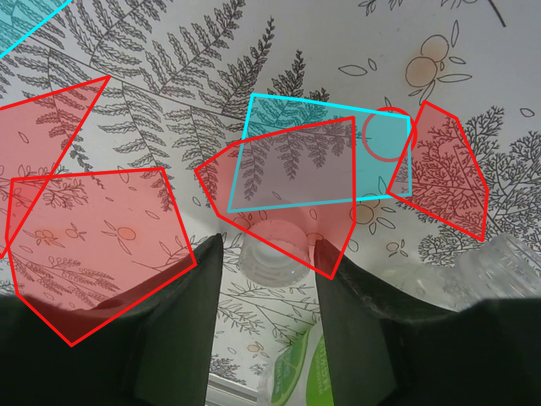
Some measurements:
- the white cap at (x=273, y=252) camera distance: 0.144 m
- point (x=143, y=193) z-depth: 0.144 m
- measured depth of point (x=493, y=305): 0.035 m
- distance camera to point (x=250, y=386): 0.236 m
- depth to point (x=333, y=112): 0.118 m
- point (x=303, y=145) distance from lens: 0.126 m
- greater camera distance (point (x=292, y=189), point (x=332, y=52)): point (x=292, y=189)
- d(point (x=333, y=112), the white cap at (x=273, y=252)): 0.063 m
